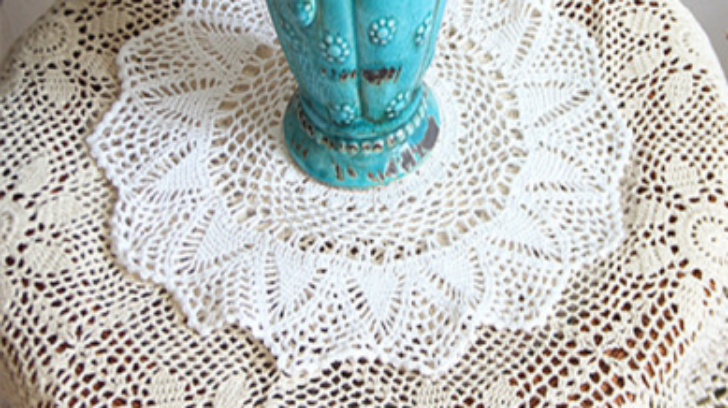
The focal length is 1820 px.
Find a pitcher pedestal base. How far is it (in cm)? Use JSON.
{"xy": [360, 152], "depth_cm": 135.6}
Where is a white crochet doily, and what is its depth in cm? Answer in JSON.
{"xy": [386, 236], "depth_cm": 131.9}
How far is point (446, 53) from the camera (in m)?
1.477
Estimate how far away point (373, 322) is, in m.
1.260
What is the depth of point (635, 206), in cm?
133.0
